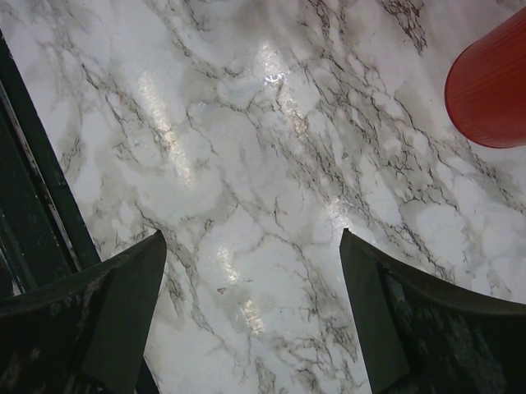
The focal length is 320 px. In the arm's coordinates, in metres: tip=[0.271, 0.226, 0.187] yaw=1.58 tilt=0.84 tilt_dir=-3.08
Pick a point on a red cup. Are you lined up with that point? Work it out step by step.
Red cup: at (485, 93)
Going straight down, the gripper lands at: (270, 212)
Offset right in the image ~ 0.171 m
Offset up in the image ~ 0.096 m
Image right, in the arm's axes = (cos(yaw), sin(yaw)) = (cos(1.58), sin(1.58)) = (-0.009, 1.000)
Image up, in the arm's axes = (-sin(yaw), cos(yaw)) = (-1.000, -0.009)
Move = offset right * image right + offset up * image up = 0.171 * (-0.009, 1.000) + 0.096 * (-1.000, -0.009) = (-0.098, 0.170) m
Goal = tip + move = (0.271, 0.226) + (-0.098, 0.170) = (0.173, 0.396) m
Length of the move = sqrt((-0.098)**2 + 0.170**2) = 0.196 m
Lined up (within 0.02 m)? 0.196 >= 0.02, so no
